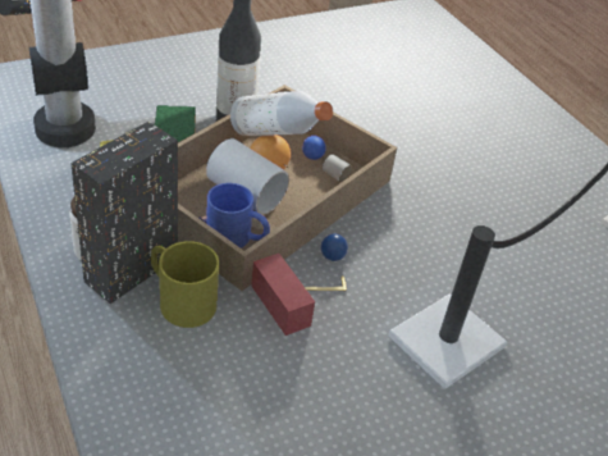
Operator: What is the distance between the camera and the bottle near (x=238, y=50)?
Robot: 1.38m
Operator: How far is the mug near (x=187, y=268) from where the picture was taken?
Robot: 1.18m
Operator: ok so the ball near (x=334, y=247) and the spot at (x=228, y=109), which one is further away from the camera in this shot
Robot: The spot at (x=228, y=109)
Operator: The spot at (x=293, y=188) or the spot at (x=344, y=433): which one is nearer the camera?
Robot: The spot at (x=344, y=433)
